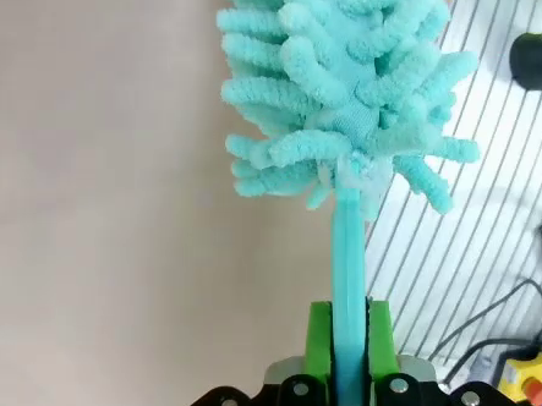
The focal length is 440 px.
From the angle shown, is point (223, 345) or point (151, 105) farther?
point (223, 345)

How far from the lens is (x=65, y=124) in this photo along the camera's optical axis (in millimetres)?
314

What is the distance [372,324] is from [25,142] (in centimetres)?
30.2

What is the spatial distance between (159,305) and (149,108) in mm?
165

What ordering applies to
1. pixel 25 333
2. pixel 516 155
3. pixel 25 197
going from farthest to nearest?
pixel 516 155, pixel 25 333, pixel 25 197

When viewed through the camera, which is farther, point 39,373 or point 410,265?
point 410,265

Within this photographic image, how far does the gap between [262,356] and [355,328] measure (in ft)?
0.962

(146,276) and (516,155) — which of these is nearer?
(146,276)

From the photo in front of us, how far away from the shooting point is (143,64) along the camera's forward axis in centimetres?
31.4

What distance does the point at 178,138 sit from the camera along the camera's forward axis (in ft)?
1.092

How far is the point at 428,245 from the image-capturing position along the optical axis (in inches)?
22.17

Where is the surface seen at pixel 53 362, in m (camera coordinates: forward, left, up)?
(0.364, 0.206, -0.148)

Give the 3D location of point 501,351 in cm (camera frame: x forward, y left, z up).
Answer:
(62.6, -37.2, -24.1)

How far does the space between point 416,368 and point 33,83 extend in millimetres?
323

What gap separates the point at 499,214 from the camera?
0.571 m

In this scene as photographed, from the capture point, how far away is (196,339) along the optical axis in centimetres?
38.1

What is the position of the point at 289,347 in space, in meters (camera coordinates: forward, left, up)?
(0.399, -0.016, -0.135)

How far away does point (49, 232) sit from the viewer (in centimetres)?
33.4

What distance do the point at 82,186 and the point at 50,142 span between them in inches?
1.71

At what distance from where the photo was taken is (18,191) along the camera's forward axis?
32.1cm

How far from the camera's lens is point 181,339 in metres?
0.378

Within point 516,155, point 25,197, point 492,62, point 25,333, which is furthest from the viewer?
point 516,155

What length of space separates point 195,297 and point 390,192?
0.285 metres
